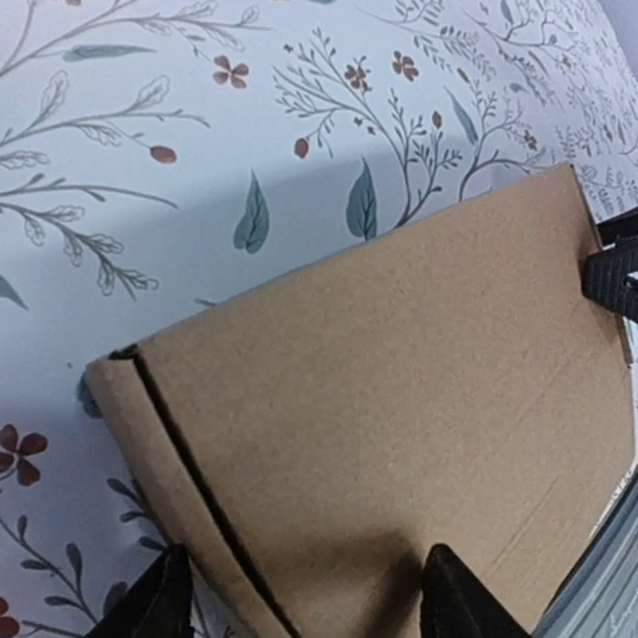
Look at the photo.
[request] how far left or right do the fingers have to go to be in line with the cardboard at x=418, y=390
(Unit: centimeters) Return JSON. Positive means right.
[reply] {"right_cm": 2.3}
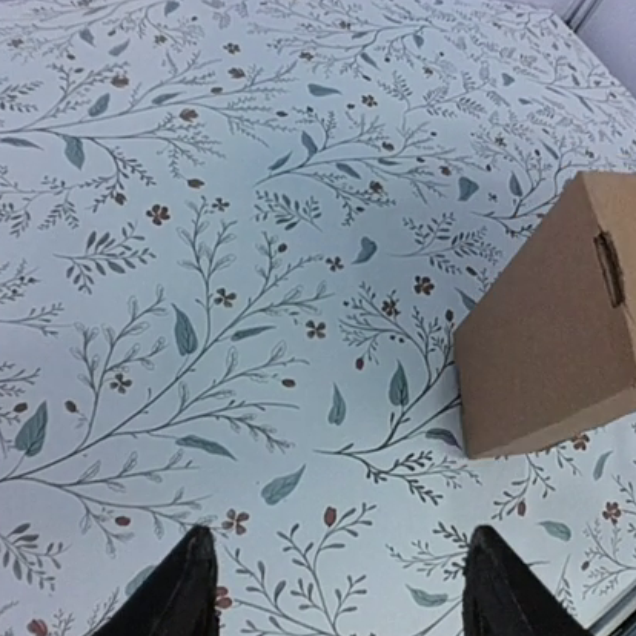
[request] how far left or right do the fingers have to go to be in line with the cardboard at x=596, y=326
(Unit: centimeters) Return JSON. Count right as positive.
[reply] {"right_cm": 10.2}
